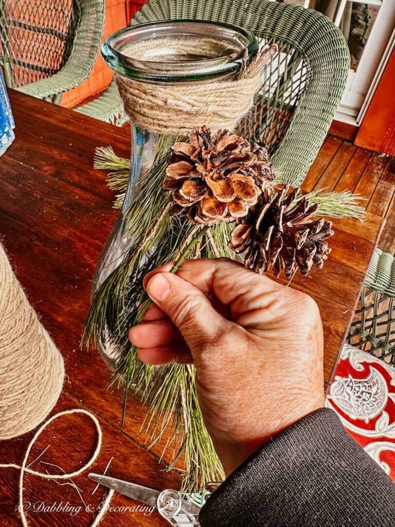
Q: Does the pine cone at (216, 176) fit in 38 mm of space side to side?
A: no
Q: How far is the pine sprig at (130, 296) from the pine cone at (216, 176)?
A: ~148 mm
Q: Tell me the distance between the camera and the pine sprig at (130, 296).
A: ~414 mm
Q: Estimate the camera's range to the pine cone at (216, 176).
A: ~305 mm
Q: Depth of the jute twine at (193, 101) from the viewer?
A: ~341 mm
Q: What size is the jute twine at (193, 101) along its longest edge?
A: ~91 mm
